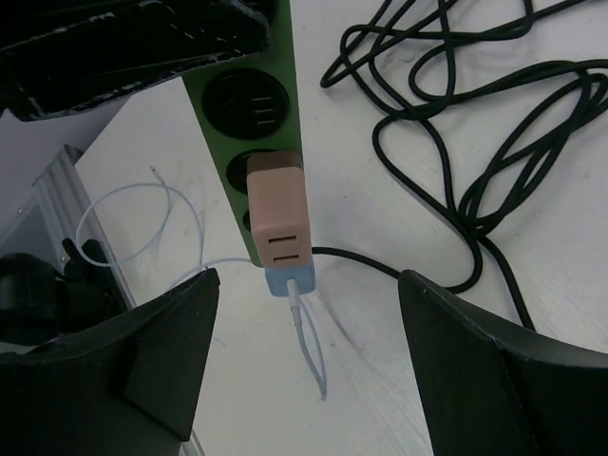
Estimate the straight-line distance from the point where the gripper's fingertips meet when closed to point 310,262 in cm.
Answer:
3.7

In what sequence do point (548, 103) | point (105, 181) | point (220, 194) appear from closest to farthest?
point (548, 103) < point (220, 194) < point (105, 181)

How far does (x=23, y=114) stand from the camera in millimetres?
119

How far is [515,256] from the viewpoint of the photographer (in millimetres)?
303

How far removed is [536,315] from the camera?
289 mm

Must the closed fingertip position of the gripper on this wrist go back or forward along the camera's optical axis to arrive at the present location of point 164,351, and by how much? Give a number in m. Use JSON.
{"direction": "back", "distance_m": 0.054}

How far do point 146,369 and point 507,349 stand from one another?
0.253 ft

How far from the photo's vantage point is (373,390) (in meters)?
0.330

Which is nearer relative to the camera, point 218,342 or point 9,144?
point 218,342

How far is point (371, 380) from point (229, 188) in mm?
227

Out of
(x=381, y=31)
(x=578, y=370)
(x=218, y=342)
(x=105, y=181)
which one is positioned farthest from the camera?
(x=105, y=181)

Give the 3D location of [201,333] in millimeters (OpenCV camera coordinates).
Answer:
(-37, 34, 127)

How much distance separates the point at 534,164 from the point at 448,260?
101mm

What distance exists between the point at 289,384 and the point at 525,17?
40.0cm

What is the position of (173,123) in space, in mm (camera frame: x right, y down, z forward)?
(-191, -152, 514)

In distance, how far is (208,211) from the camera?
1.492ft

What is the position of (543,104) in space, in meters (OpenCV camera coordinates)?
(0.196, -0.109, 0.311)

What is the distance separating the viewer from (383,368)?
33.1 cm

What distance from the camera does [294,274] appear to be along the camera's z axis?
7.64 inches

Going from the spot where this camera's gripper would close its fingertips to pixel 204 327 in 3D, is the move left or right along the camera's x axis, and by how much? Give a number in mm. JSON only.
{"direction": "left", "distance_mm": 36}

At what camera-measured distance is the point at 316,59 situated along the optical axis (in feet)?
1.410

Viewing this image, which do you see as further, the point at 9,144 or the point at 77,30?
the point at 9,144

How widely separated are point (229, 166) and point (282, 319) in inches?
9.10

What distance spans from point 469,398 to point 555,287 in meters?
0.256

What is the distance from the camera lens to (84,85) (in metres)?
0.123

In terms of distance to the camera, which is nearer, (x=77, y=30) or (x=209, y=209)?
(x=77, y=30)

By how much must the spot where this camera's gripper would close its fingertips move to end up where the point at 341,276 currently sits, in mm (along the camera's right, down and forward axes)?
(30, 24, 215)
